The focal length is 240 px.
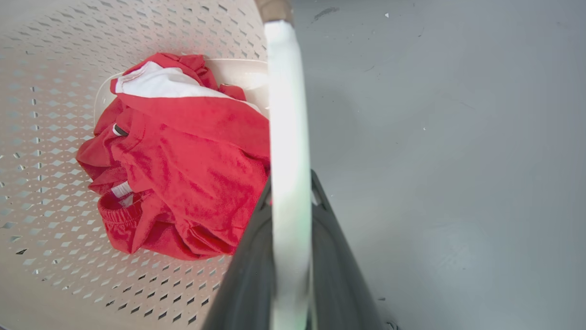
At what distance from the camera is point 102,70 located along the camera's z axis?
26.6 centimetres

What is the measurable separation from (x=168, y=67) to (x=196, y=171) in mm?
103

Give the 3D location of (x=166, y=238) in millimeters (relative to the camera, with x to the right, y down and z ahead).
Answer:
(-135, 78, 247)

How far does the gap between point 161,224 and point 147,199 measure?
34 millimetres

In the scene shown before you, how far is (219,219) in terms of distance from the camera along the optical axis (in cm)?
22.2

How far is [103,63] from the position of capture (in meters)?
0.257

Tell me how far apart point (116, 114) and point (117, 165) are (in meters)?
0.059

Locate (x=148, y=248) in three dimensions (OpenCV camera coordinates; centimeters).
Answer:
(-15.5, 8.9, 24.8)

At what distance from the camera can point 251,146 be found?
206 mm

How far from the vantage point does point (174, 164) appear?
21.9 cm

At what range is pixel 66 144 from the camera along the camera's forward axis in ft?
0.873

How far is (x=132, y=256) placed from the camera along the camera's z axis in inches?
9.93

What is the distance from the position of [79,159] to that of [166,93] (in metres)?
0.163

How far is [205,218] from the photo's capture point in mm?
223

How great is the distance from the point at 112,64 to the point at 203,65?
11.1cm

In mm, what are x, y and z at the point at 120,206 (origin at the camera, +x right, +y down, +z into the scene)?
(-190, 46, 253)

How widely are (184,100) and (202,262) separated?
165mm

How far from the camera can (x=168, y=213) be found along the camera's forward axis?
0.246 m
